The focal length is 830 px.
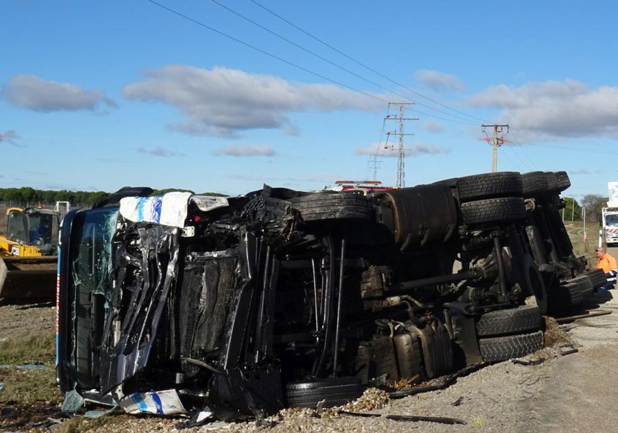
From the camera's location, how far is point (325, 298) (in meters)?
7.78

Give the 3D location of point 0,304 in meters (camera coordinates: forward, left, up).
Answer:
(16.95, 6.32, -1.81)

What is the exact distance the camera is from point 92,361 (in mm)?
8181

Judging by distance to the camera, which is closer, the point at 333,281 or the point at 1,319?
the point at 333,281

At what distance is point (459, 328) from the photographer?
916 cm

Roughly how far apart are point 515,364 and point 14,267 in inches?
448

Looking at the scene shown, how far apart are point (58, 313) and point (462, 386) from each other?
4123 millimetres

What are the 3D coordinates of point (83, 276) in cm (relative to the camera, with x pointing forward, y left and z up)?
(831, 227, -60)

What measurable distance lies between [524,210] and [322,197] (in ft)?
10.3

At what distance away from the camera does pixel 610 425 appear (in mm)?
6443

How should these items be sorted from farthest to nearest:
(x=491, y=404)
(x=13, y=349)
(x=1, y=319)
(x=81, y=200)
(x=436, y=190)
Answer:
(x=81, y=200) → (x=1, y=319) → (x=13, y=349) → (x=436, y=190) → (x=491, y=404)

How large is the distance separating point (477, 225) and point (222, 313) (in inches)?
134

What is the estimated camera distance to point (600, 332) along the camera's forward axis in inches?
440

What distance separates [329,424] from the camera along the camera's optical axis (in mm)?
6840

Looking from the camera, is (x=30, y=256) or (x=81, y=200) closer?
(x=30, y=256)

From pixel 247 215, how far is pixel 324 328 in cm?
131

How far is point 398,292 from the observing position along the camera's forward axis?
869cm

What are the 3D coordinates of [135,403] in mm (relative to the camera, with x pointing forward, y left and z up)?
(7374, 1538, -1661)

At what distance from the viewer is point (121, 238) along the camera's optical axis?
7.93m

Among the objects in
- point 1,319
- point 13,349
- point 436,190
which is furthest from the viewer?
point 1,319

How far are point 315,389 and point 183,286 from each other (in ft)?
4.92

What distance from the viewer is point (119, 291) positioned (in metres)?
7.76

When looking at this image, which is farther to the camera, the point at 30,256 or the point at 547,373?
the point at 30,256
